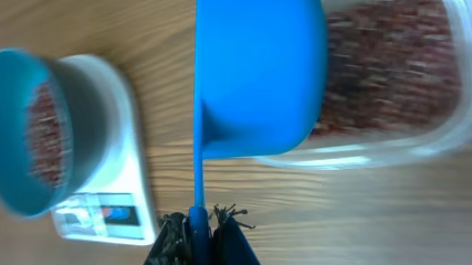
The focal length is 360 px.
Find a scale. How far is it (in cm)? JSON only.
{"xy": [106, 213], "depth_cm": 41.4}
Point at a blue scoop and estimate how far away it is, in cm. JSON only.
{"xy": [261, 19], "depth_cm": 12.3}
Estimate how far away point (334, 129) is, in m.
0.27
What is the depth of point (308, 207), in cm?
31.2
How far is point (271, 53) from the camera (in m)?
0.12
